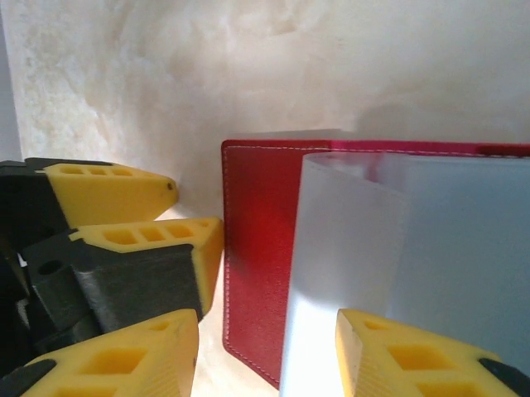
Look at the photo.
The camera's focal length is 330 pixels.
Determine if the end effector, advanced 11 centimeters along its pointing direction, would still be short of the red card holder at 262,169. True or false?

false

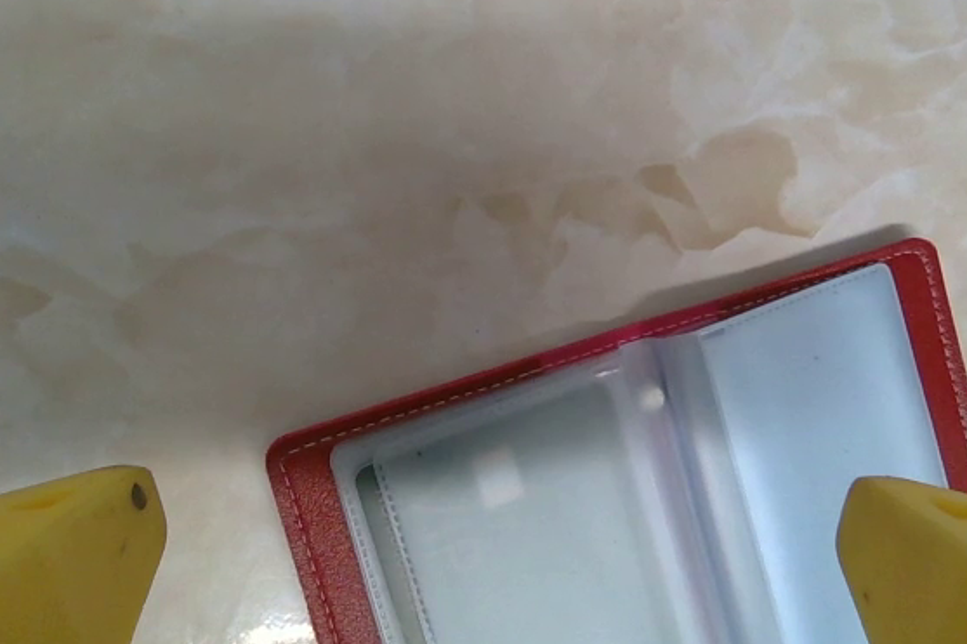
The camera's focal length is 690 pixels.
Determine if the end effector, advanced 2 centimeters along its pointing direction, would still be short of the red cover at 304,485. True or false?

true

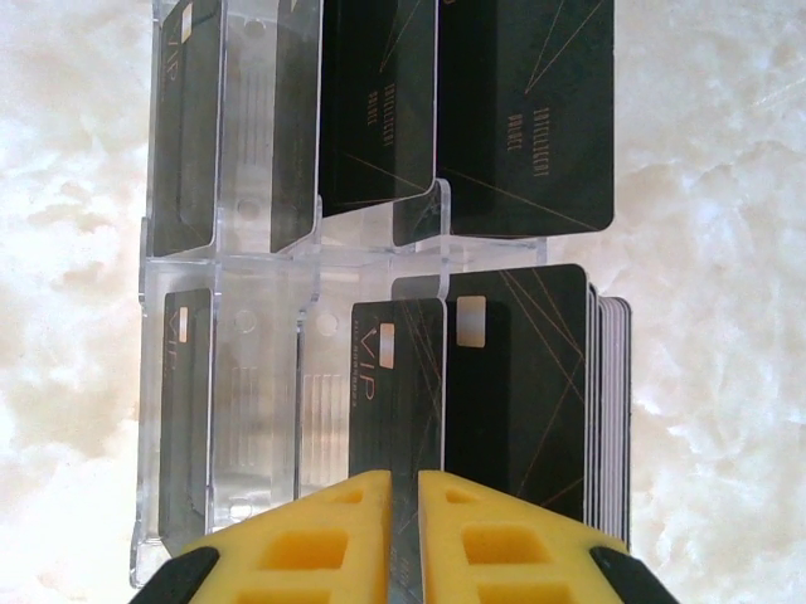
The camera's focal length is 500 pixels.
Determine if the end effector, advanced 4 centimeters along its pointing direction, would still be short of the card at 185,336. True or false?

true

